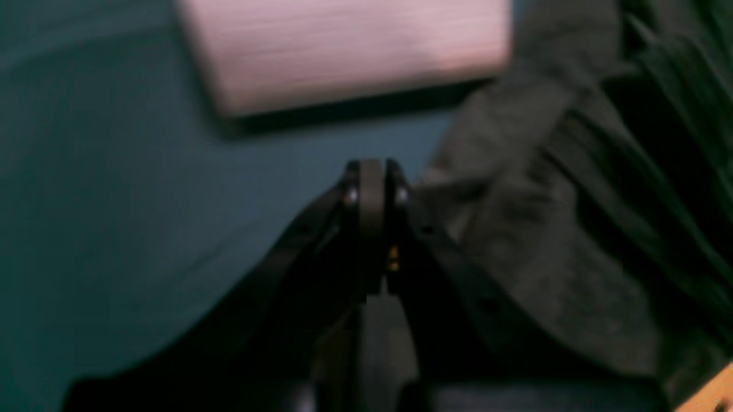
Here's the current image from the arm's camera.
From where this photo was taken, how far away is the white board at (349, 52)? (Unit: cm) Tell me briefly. In this image, the depth of the white board at (349, 52) is roughly 13.6 cm.
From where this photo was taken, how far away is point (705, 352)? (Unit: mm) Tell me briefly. The estimated depth of point (705, 352) from the camera is 146 mm.
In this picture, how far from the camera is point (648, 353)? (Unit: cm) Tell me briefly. The depth of point (648, 353) is 14.9 cm.
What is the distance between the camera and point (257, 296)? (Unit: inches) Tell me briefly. Along the camera's viewing axis, point (257, 296) is 2.5 in out.
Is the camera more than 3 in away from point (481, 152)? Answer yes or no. yes
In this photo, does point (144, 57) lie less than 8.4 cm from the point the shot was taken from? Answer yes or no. no
